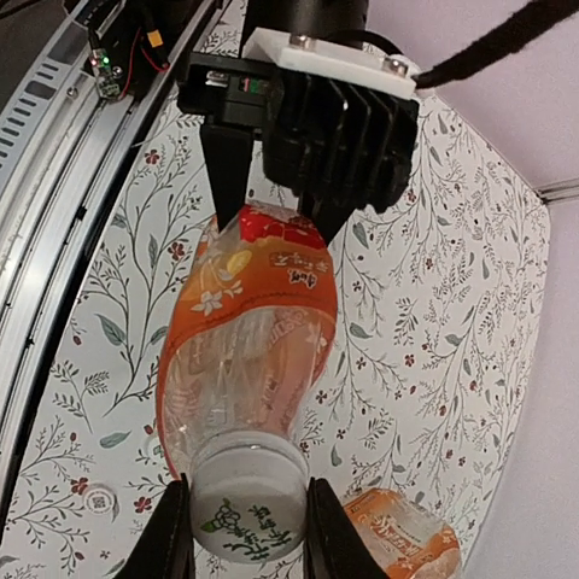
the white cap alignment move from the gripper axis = 0.0 centimetres to the right, then 1.5 centimetres up
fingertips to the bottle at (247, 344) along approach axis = 4.4 centimetres
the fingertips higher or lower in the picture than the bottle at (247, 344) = lower
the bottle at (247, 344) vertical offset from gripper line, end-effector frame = 1.8 centimetres up
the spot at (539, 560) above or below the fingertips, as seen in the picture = below
